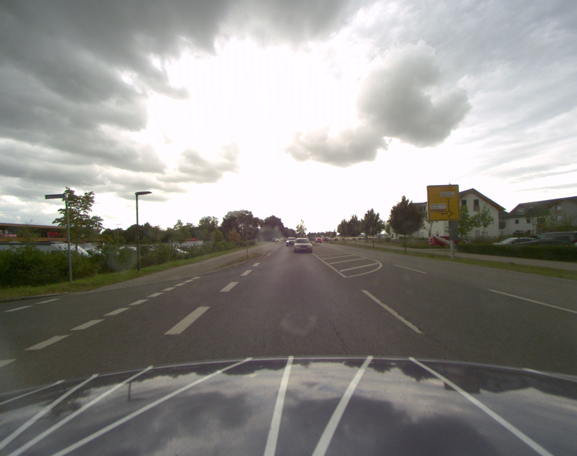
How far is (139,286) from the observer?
9.34 meters

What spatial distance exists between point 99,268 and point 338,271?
13.2 metres

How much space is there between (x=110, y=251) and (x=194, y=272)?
5.31m

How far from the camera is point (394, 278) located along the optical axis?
29.2 ft

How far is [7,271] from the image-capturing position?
10.6 metres

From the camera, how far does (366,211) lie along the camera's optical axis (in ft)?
133

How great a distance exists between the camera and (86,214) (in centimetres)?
1402

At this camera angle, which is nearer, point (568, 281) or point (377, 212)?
point (568, 281)

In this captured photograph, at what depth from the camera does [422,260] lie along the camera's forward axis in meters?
15.4

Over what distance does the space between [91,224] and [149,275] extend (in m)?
5.73

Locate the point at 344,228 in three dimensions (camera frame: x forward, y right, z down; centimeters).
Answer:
(6345, 1525, 22)

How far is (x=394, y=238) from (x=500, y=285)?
53955 mm

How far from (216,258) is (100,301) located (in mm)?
14225

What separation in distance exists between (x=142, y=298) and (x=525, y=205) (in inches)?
3578

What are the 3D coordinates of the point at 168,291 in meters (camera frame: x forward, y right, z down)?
(7.80, -4.00, 2.13)

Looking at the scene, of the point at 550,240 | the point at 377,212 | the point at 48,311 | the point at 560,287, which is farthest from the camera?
the point at 377,212

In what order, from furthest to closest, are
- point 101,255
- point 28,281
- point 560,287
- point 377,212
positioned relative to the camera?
point 377,212
point 101,255
point 28,281
point 560,287

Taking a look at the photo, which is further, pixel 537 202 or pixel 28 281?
pixel 537 202

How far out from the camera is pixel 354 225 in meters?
51.7

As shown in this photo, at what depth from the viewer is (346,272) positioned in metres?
10.4

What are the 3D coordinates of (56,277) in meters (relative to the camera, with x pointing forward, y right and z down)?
(13.36, -13.12, 2.83)

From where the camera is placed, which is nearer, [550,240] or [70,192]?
[70,192]

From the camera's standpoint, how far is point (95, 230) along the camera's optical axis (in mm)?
14321
